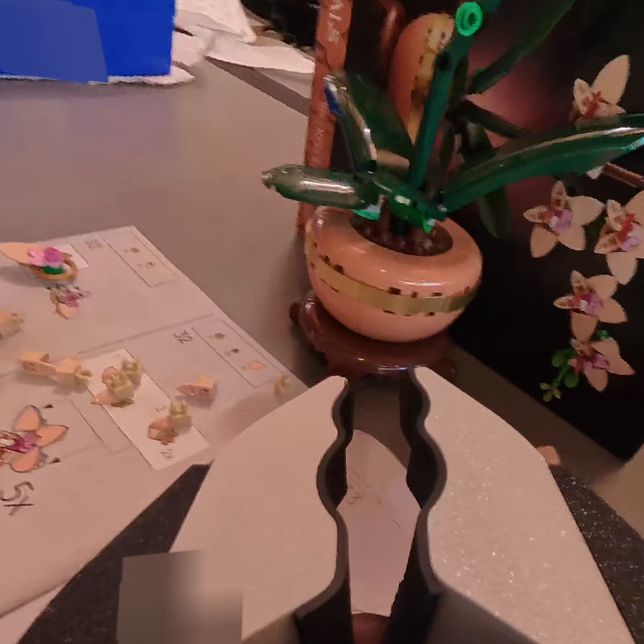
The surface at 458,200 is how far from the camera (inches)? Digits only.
8.1
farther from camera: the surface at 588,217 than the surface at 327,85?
no
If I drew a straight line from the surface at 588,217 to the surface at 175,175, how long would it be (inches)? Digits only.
11.9
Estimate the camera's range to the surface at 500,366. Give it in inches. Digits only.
10.7
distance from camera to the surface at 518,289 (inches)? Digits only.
9.9
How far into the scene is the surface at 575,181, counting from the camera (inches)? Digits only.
8.6
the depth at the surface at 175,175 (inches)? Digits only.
16.3
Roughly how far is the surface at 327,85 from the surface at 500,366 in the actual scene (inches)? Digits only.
6.6
